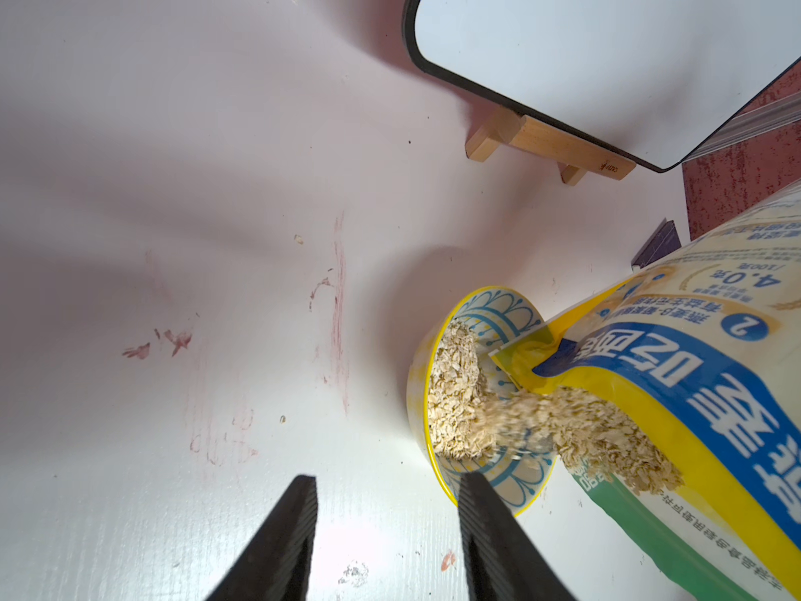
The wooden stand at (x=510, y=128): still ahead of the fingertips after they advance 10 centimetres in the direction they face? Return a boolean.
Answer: True
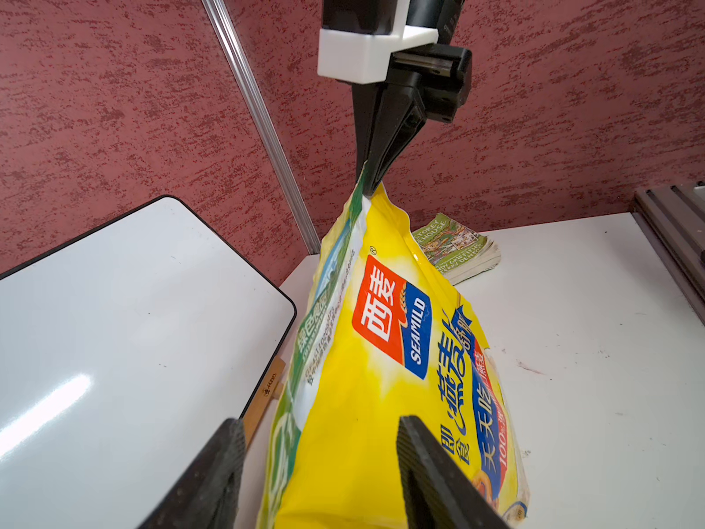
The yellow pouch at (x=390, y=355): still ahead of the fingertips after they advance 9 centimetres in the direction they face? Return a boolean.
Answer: False
